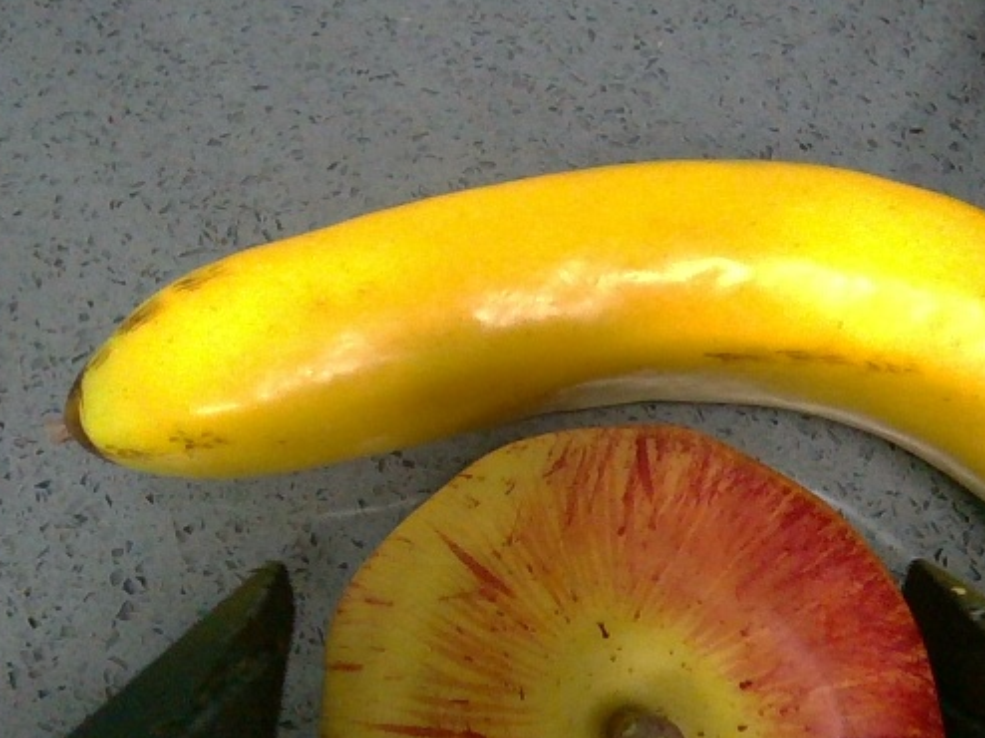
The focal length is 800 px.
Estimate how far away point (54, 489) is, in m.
0.144
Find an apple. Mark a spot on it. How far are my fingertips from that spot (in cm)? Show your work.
Where the fingertips would meet: at (581, 576), depth ≈ 10.2 cm
Apple: at (625, 655), depth ≈ 7.7 cm
Forward = object depth - fingertip depth = 7.7 - 10.2 = -2.5 cm
Right of the fingertips ≈ 0.2 cm
Down from the fingertips ≈ 0.2 cm
Distance = sqrt(forward^2 + right^2 + down^2) = sqrt((-2.5)^2 + 0.2^2 + 0.2^2) = 2.5 cm
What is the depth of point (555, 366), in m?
0.121
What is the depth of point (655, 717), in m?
0.074
